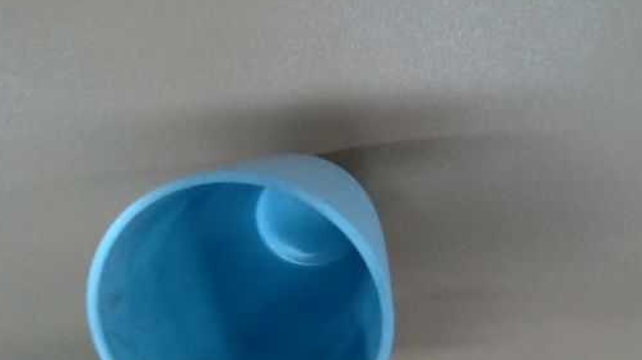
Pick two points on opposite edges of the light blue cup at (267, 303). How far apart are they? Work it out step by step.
Actual size ≈ 8.8 cm
Edge pixels: (96, 347), (389, 273)
Apparent size = √((389 - 96)² + (347 - 273)²) = 302 px
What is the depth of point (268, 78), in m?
0.217
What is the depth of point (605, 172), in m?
0.223
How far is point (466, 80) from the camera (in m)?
0.215
